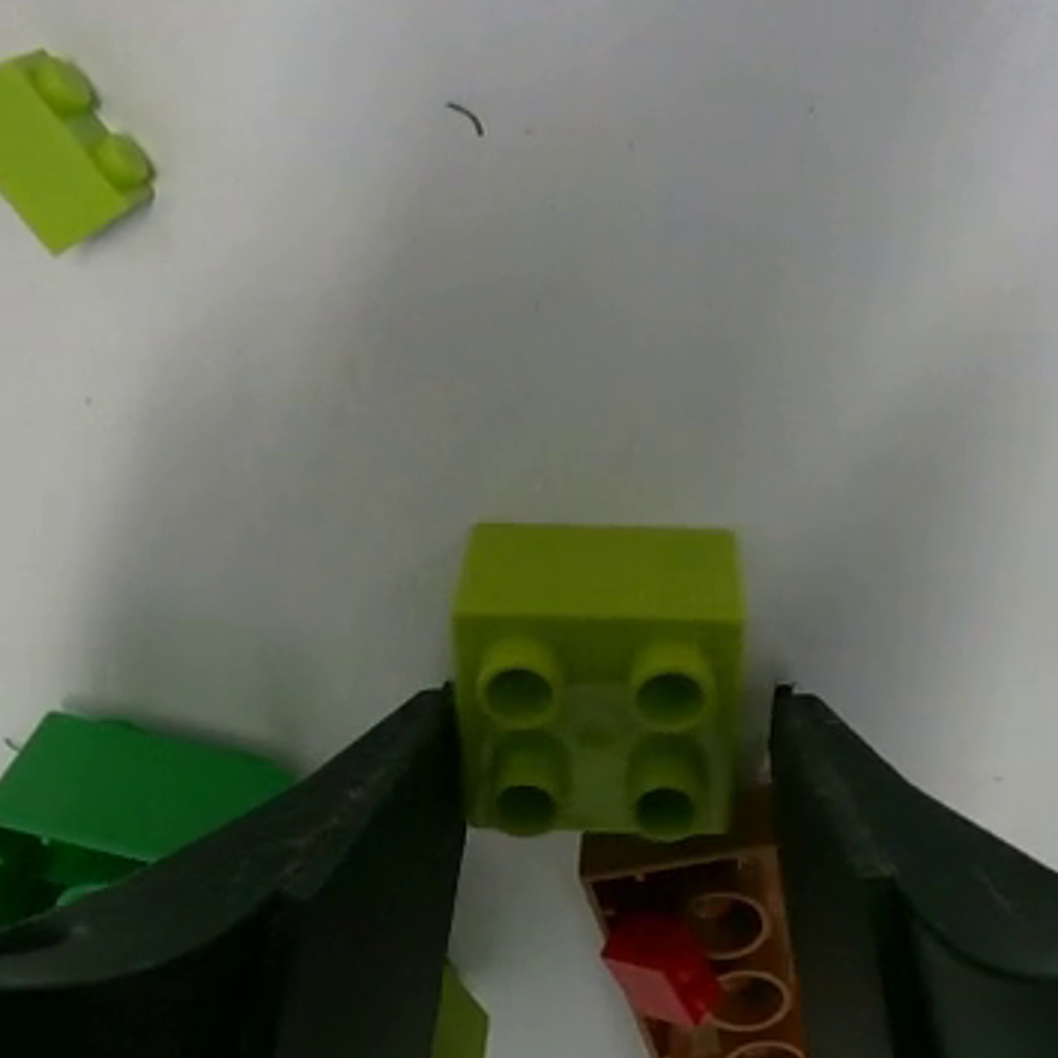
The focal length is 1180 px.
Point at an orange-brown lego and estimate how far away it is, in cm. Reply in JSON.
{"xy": [718, 1035], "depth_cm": 17.4}
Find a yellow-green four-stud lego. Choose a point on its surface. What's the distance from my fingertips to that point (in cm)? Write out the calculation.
Where the fingertips would meet: at (615, 718), depth ≈ 14.9 cm
Yellow-green four-stud lego: at (599, 676), depth ≈ 12.8 cm
Forward = object depth - fingertip depth = 12.8 - 14.9 = -2.1 cm
Right of the fingertips ≈ -0.1 cm
Down from the fingertips ≈ -0.7 cm
Total distance = sqrt(forward^2 + right^2 + down^2) = sqrt((-2.1)^2 + (-0.1)^2 + (-0.7)^2) = 2.2 cm
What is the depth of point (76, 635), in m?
0.146
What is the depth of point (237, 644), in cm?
14.7
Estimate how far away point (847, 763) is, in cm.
11.5
